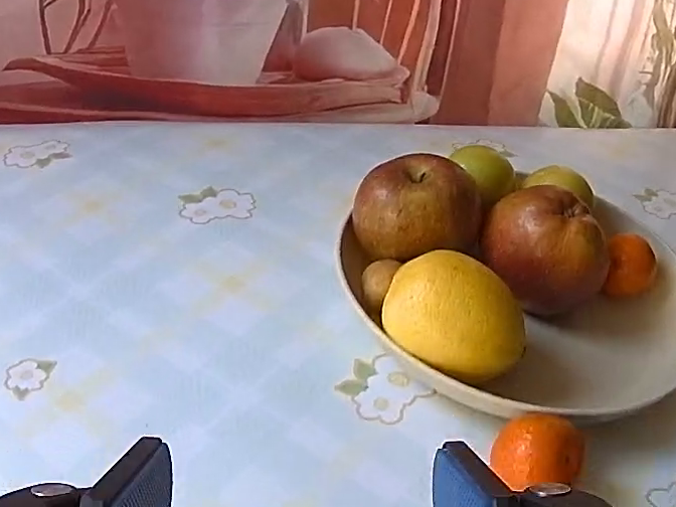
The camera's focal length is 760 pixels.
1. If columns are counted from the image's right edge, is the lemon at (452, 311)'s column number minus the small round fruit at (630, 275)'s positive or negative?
Positive
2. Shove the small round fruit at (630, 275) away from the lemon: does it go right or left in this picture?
Right
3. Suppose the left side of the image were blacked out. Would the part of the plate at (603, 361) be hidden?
No
